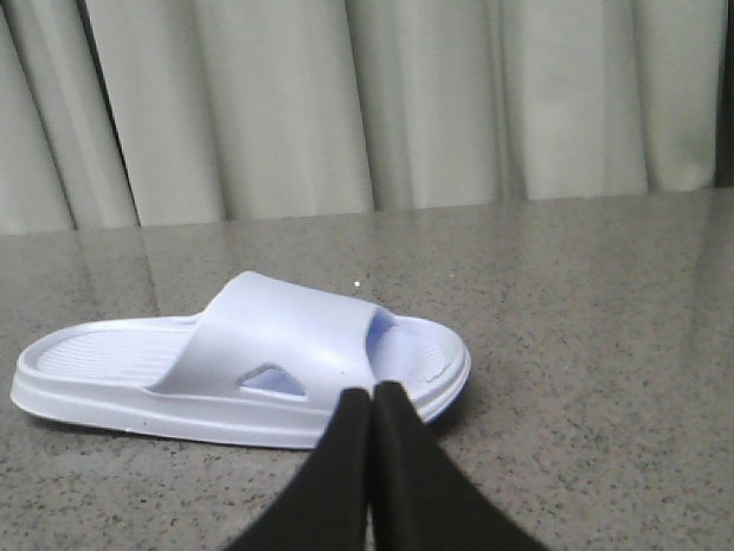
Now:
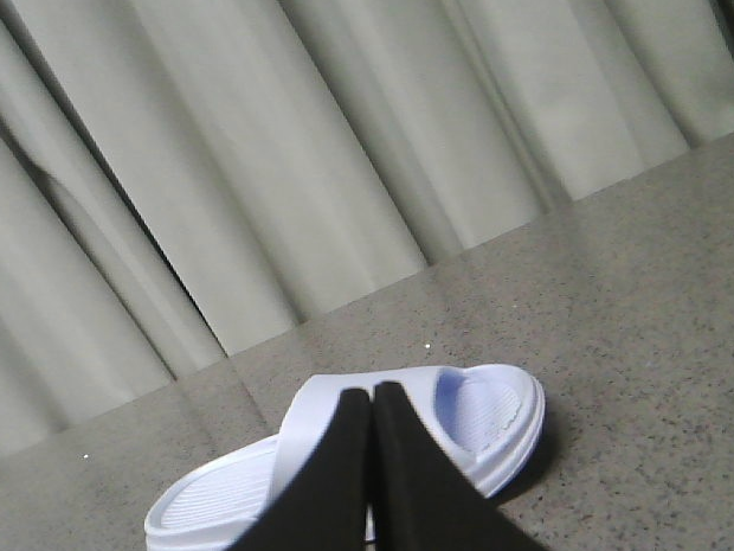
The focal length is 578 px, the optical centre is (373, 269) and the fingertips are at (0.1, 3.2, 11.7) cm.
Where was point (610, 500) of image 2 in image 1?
[502, 476]
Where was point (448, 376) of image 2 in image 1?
[380, 317]
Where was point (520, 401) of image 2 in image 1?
[447, 361]
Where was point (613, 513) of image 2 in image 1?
[503, 488]
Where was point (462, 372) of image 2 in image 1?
[393, 318]
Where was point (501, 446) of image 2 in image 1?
[419, 396]
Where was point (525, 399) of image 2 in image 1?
[454, 361]
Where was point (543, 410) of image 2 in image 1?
[466, 377]
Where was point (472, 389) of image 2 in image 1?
[400, 337]
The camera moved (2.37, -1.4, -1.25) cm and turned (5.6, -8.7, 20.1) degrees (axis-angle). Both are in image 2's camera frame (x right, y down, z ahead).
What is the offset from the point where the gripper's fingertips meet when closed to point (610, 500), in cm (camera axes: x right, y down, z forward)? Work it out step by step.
Same point in image 1: (502, 476)
Lens distortion: small
Without the rotation = (502, 476) rotated by (-5.6, 8.7, -20.1) degrees = (685, 476)
Parallax in x = 685 - 610 = 75 px
Pixels from centre = 685 - 373 = 312 px
Depth = (focal length × move right - pixels from centre × move ahead) / parallax = (578 × 2.37 - 312 × (-1.25)) / 75 = (1369.86 - (-390)) / 75 = 1759.86 / 75 = 23.5 cm
Right of the camera ≈ 9.5 cm
Down from the camera ≈ 9.3 cm
Offset = (right, down, depth) - fingertips = (9.5, 9.3, 23.5) - (0.1, 3.2, 11.7) = (9.4, 6.1, 11.8) cm
Is that point where the fingertips would close? no
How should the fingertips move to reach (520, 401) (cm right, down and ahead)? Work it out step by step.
Same point in image 1: (447, 361)
Lens distortion: small
Without the rotation = (447, 361) rotated by (-5.6, 8.7, -20.1) degrees = (578, 374)
Parallax in x = 578 - 520 = 58 px
Pixels from centre = 578 - 373 = 205 px
Depth = (focal length × move right - pixels from centre × move ahead) / parallax = (578 × 2.37 - 205 × (-1.25)) / 58 = (1369.86 - (-256.25)) / 58 = 1626.11 / 58 = 28.0 cm
Right of the camera = (x - centre x) × depth / focal length = (520 - 373) × 28.0 / 578 = 7.1 cm
Down from the camera = (y - centre y) × depth / focal length = (401 - 269) × 28.0 / 578 = 6.4 cm
Offset = (right, down, depth) - fingertips = (7.1, 6.4, 28.0) - (0.1, 3.2, 11.7) = (7.0, 3.2, 16.3) cm
Is that point where the fingertips would close? no
